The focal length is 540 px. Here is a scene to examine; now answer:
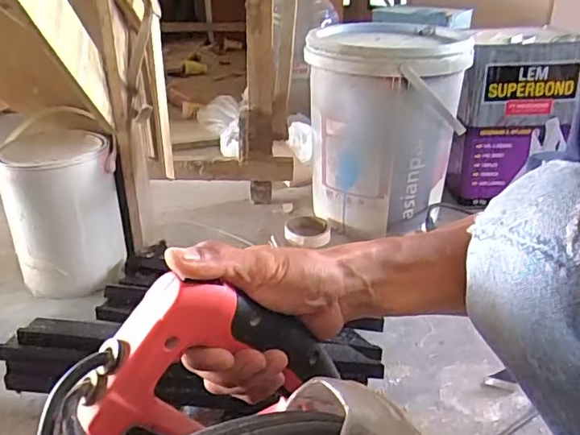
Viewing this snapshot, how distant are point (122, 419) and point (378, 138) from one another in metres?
0.741

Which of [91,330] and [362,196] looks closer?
[91,330]

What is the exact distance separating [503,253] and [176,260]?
0.595 ft

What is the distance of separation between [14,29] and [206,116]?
0.644 meters

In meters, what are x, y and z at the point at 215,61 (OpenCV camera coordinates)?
(-0.320, -0.669, 2.321)

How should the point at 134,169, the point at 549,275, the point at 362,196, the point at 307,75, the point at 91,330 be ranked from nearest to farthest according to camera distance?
1. the point at 549,275
2. the point at 91,330
3. the point at 134,169
4. the point at 362,196
5. the point at 307,75

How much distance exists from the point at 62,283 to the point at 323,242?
45.6 cm

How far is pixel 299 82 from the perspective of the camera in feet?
5.170

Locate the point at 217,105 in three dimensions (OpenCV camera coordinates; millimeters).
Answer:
(-200, -308, 1483)

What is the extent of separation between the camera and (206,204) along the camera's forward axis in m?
1.193

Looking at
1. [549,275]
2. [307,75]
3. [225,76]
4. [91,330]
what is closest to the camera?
[549,275]

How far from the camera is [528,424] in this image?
649mm

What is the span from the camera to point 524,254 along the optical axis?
29.2 cm

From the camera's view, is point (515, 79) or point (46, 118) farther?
point (515, 79)

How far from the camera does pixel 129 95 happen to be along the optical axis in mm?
855

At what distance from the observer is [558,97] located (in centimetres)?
103.2

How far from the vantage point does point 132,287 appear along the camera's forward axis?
0.821m

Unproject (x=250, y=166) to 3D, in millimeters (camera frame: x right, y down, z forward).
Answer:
(-80, -104, 1105)

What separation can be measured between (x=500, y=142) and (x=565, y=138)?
0.121m

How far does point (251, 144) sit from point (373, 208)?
280 mm

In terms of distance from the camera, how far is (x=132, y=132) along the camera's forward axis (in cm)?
86.9

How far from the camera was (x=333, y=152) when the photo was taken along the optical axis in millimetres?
992

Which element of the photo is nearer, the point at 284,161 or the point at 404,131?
the point at 404,131
